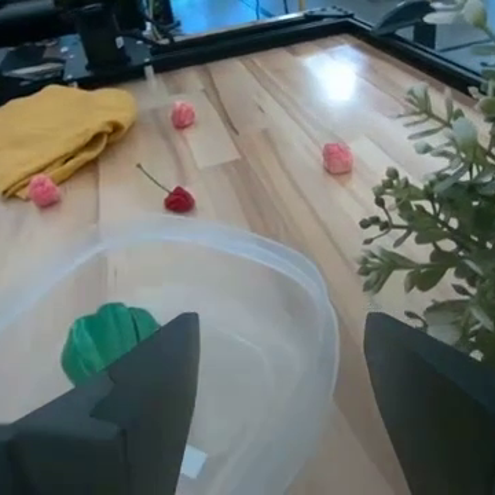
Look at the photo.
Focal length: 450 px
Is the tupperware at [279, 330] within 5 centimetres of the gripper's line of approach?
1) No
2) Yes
1) No
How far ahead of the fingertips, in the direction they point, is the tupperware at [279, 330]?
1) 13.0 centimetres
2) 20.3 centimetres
1) 13.0 centimetres
